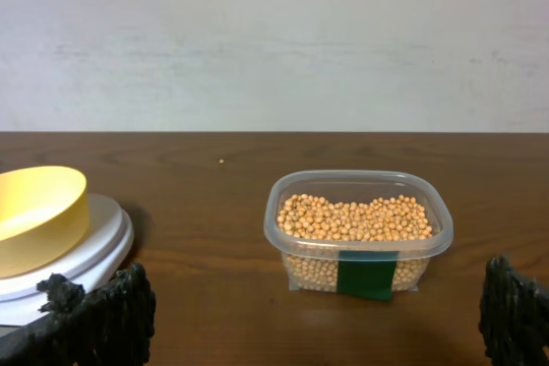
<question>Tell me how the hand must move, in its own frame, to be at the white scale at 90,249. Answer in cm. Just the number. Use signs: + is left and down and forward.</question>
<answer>(19.5, 10.3, 16.4)</answer>
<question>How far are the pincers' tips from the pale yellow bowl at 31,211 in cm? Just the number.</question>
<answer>35.8</answer>
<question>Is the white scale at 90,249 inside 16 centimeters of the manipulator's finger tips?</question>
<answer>no</answer>
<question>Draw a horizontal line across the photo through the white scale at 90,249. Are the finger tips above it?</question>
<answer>no</answer>
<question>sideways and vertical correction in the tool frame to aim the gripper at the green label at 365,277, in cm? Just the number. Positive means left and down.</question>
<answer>(-4.5, 11.6)</answer>
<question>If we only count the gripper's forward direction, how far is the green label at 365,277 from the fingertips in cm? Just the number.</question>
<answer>14.7</answer>
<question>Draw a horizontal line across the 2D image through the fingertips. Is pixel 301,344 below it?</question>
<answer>yes</answer>
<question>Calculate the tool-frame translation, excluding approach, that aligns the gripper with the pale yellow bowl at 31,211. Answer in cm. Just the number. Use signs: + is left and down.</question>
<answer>(27.8, 9.0)</answer>
